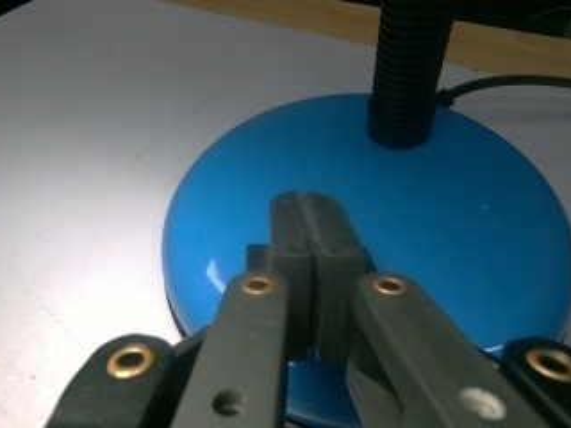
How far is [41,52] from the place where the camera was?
29.1cm

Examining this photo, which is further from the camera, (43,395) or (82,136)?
(82,136)

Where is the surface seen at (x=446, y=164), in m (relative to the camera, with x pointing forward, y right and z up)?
(0.141, 0.058, 0.018)

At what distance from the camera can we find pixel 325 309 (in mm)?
78

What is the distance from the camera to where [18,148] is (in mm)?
213

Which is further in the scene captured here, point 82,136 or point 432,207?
point 82,136

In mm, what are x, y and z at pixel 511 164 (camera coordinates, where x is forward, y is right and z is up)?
(140, 80, 17)

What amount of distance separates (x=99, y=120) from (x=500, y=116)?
219 millimetres

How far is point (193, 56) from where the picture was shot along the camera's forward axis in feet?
0.881

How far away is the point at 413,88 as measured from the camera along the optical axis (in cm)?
13.4

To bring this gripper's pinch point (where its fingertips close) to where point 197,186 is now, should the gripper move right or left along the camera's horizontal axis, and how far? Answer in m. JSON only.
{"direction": "left", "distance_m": 0.038}

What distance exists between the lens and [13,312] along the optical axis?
14.4 centimetres

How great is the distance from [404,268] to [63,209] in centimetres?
15.5

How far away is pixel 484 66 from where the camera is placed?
25.7cm

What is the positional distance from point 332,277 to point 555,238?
0.276 ft

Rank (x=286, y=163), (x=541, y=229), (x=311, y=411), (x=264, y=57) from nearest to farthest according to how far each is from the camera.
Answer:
(x=311, y=411)
(x=541, y=229)
(x=286, y=163)
(x=264, y=57)

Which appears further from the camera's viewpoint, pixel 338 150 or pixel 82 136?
pixel 82 136

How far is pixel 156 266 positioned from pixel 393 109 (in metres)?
0.109

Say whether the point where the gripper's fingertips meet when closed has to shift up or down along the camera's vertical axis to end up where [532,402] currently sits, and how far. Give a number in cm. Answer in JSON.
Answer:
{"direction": "down", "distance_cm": 1.9}

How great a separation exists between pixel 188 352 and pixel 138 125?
18.4 cm

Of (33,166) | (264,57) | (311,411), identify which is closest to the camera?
(311,411)

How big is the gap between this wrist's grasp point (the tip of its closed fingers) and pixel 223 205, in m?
0.037

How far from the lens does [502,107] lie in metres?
0.200

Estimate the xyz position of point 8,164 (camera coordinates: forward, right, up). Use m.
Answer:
(0.204, -0.151, 0.027)

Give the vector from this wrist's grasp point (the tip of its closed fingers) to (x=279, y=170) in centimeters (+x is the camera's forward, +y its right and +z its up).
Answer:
(3.3, -0.7, 2.3)

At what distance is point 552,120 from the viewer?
0.627 feet

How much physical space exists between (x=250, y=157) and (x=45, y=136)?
144 millimetres
